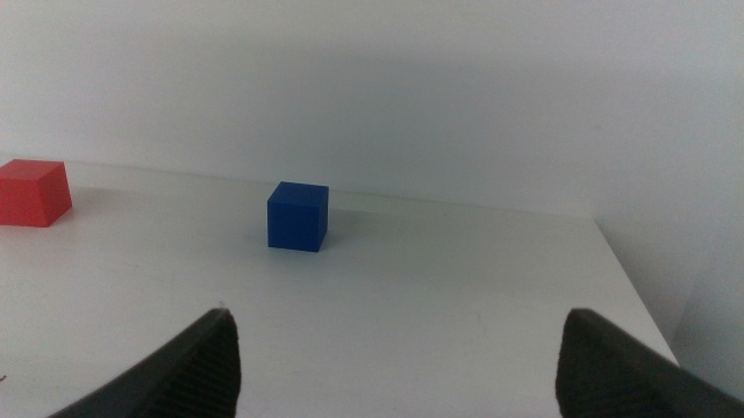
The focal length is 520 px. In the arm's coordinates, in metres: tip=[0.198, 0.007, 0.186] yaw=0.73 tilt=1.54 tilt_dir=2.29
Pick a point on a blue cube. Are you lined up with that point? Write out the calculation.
Blue cube: at (298, 217)
Going straight down, the gripper lands: below the image
Offset right in the image ≈ -0.069 m
Offset up in the image ≈ 0.362 m
Image right, in the arm's axes = (cos(yaw), sin(yaw)) = (cos(0.73), sin(0.73)) = (0.745, 0.667)
Image up, in the arm's axes = (-sin(yaw), cos(yaw)) = (-0.667, 0.745)
Move = offset right * image right + offset up * image up = -0.069 * (0.745, 0.667) + 0.362 * (-0.667, 0.745) = (-0.293, 0.224) m
New position = tip + move = (0.198, 0.007) + (-0.293, 0.224) = (-0.095, 0.231) m
Distance to move = sqrt((-0.293)^2 + 0.224^2) = 0.369 m
Lined up (within 0.02 m)? 0.369 >= 0.02, so no
